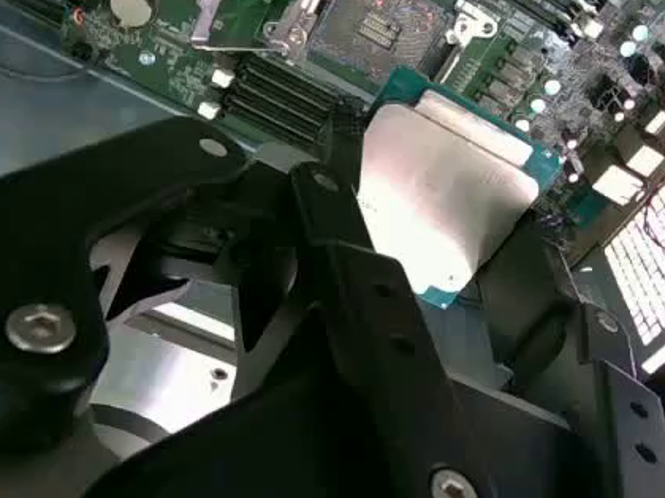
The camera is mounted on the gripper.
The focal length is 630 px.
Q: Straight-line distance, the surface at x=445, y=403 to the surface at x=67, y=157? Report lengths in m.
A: 0.060 metres
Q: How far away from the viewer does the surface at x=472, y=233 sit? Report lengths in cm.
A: 15.1 centimetres
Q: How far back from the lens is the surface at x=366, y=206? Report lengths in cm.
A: 14.8 centimetres
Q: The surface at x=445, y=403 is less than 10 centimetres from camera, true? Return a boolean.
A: true
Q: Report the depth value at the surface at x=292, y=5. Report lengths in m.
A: 0.306 metres
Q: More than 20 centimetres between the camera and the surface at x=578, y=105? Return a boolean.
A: true
